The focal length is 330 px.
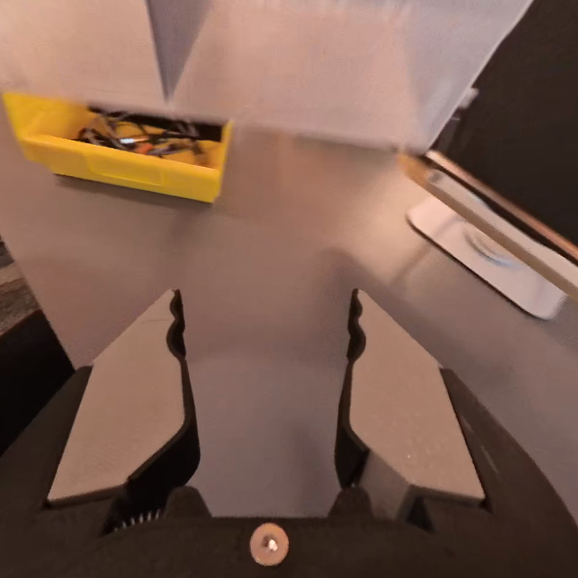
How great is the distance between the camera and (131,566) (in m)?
0.042

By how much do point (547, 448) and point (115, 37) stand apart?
1.459 feet

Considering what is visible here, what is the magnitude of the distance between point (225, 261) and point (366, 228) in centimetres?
20.6

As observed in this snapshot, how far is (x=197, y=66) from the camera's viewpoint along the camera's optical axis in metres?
0.151

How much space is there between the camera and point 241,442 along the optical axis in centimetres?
24.7

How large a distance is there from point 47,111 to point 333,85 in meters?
0.367

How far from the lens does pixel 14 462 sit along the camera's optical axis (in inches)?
2.29

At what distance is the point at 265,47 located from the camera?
0.478 ft

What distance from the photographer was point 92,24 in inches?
5.41

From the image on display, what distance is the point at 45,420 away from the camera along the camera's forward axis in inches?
2.65

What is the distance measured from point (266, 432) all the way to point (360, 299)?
181mm

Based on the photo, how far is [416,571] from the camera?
0.044 meters

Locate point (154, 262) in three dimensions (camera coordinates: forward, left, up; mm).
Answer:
(334, 141, 25)

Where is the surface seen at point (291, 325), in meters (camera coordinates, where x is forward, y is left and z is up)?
(0.329, -0.002, -0.039)

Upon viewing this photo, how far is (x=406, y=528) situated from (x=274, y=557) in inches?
0.86

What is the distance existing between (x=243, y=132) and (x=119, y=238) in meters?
0.286

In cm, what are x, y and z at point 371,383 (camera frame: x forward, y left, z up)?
(8.4, -2.1, -2.5)

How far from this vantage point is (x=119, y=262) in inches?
12.74
